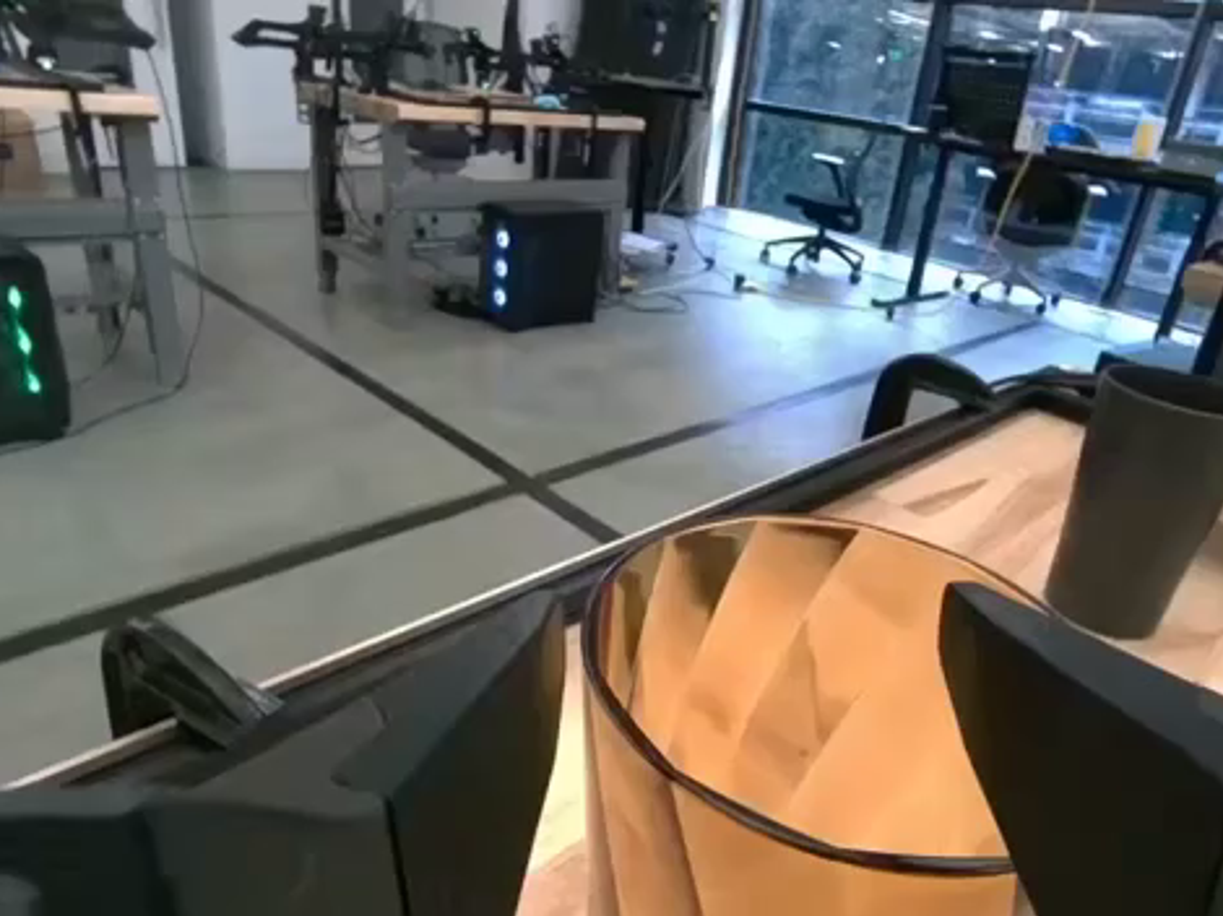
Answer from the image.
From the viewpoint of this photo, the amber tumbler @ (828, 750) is 17 centimetres away.
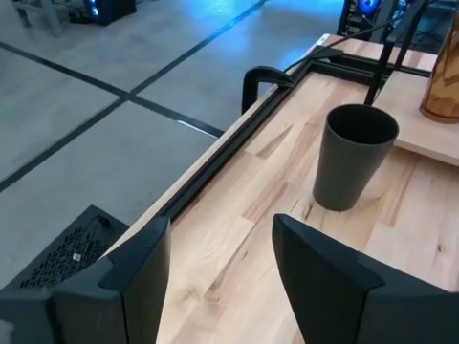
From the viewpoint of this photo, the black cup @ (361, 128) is 39 centimetres away.
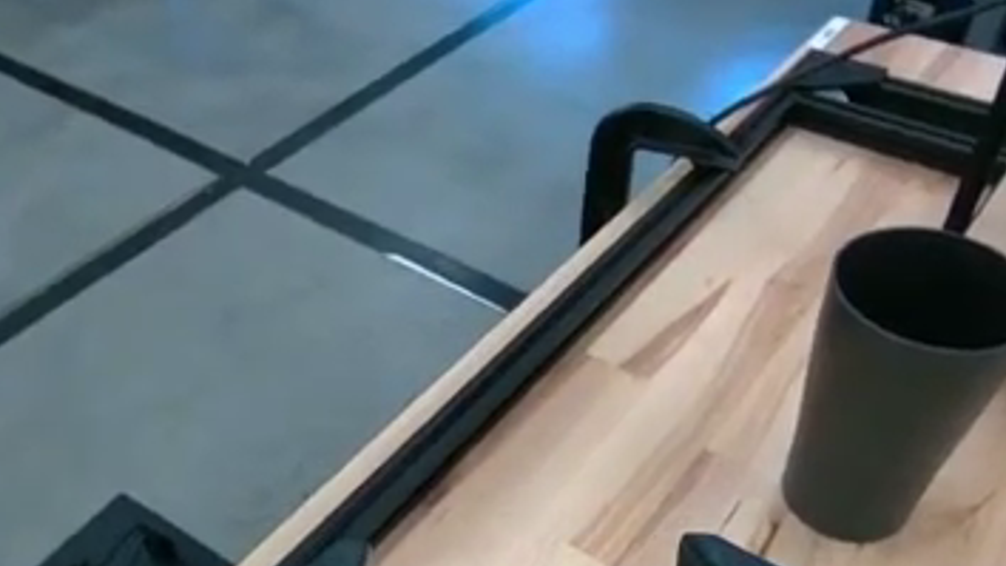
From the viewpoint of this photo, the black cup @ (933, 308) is 40 centimetres away.
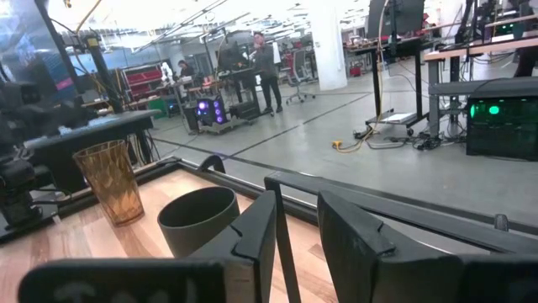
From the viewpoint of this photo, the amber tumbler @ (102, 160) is 49 centimetres away.
